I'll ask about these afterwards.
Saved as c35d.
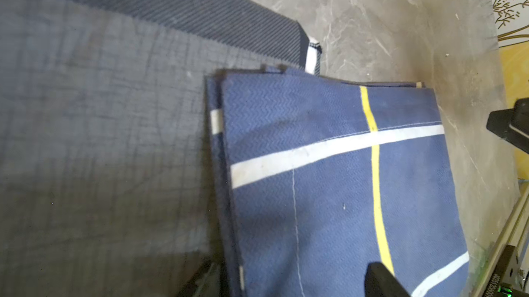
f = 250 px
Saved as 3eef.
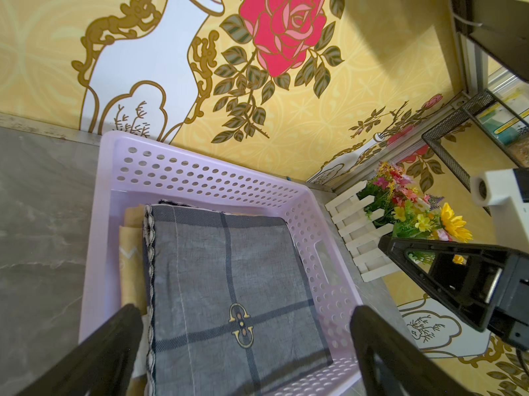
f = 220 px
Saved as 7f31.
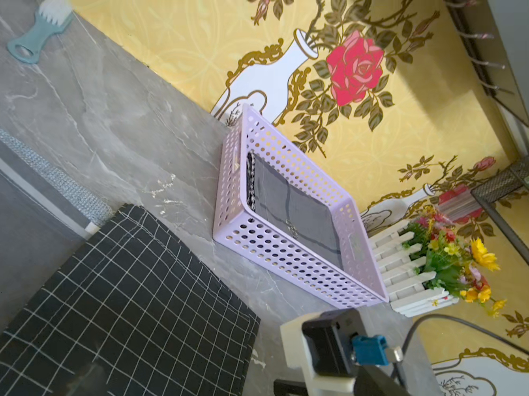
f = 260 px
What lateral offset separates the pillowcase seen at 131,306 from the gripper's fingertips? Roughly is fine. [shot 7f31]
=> 3 inches left.
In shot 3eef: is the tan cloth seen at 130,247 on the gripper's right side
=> No.
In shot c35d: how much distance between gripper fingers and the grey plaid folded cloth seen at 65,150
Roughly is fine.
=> 3 inches.
